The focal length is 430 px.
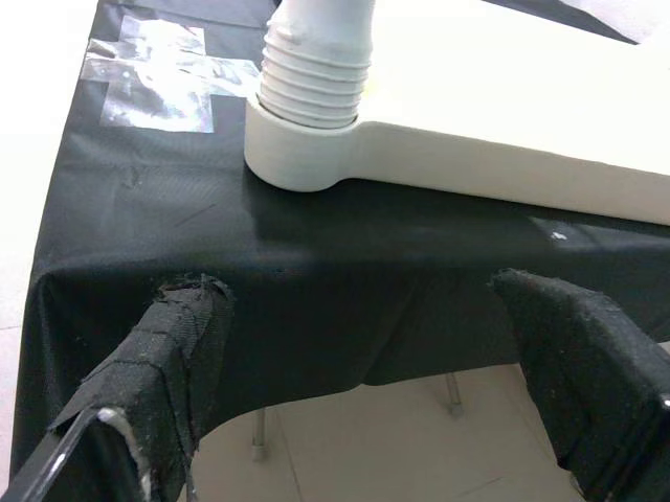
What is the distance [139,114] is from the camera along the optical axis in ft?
0.742

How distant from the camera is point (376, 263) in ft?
0.667

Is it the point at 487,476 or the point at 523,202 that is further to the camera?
the point at 487,476

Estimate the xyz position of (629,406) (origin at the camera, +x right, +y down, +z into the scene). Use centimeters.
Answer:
(4.2, 2.3, 6.2)

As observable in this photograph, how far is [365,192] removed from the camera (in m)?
0.233

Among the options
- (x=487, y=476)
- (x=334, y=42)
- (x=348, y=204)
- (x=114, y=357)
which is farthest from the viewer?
(x=487, y=476)

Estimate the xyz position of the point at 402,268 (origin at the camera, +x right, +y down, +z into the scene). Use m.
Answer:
(0.030, 0.009, 0.210)

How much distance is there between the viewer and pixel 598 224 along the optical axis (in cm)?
28.6

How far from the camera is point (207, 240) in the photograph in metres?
0.180

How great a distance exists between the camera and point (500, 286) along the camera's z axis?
10.5 centimetres

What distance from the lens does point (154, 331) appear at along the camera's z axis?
0.236 feet

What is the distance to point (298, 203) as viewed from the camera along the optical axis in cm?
21.1

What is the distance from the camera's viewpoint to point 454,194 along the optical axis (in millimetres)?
261

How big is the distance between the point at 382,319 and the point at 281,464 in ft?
2.142

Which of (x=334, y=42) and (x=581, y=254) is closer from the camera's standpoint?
(x=334, y=42)

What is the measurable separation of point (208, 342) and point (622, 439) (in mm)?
71

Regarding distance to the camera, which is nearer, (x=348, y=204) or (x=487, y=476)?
(x=348, y=204)

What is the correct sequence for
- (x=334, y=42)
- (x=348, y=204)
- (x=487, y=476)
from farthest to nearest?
(x=487, y=476) > (x=348, y=204) > (x=334, y=42)

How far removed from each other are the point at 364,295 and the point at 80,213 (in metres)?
0.129

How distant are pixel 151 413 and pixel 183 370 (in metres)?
0.010

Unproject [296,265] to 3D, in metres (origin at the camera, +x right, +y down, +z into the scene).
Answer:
(-0.019, 0.007, 0.188)

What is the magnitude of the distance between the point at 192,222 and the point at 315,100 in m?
0.074

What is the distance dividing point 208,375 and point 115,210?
4.81 inches
